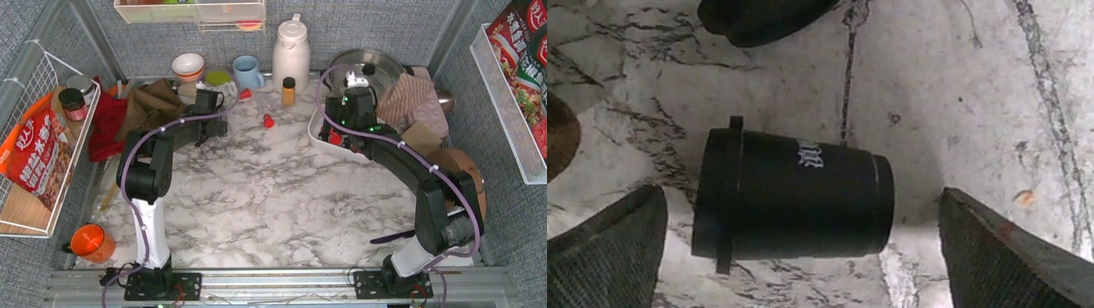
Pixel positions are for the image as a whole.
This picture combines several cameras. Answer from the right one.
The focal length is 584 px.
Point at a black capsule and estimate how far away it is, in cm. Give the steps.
Location: (795, 195)
Edge pixels: (699, 189), (892, 222)
Size in pixels = √((892 - 699)² + (222 - 189)²) = 196 px
Real size ≈ 4.3 cm
Distance from the camera = focal length · real size / size in pixels = 584 · 4.3 / 196 = 12.8 cm
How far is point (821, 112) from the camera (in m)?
0.151
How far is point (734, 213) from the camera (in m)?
0.122
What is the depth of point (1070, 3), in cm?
14.3
